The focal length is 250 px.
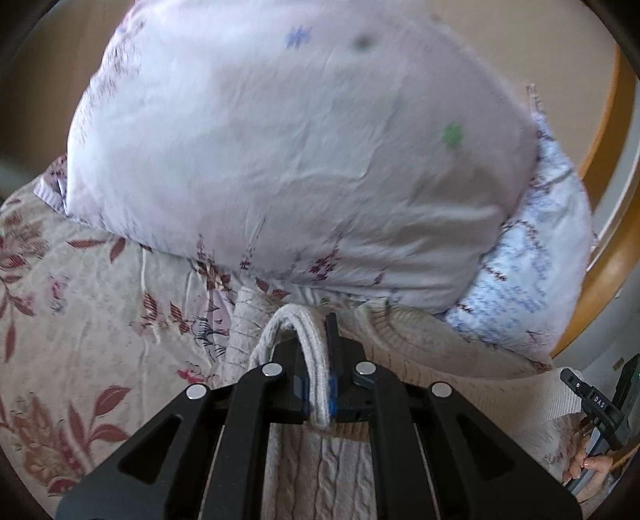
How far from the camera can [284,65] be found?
0.389ft

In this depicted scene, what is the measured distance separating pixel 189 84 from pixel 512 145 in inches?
11.96

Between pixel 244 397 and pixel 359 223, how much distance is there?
146mm

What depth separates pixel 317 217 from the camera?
173mm

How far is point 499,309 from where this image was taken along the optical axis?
0.918ft

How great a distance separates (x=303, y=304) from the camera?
23.9 centimetres

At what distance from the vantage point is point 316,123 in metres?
0.138

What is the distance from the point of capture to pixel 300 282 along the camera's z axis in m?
0.228

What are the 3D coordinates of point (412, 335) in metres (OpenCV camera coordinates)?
(0.111, 0.088, 0.268)

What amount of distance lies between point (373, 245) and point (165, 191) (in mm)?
168

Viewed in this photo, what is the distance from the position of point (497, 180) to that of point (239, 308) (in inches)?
10.94

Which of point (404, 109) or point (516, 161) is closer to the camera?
point (404, 109)

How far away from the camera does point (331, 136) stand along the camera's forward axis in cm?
14.3

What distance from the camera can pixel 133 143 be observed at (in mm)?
129

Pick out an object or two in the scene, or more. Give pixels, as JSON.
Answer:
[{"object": "floral bedspread", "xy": [80, 304]}]

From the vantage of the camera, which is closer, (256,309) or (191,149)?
(191,149)

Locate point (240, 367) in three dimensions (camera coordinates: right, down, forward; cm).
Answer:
(-5.4, 7.2, 15.2)

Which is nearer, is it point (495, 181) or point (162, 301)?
point (162, 301)
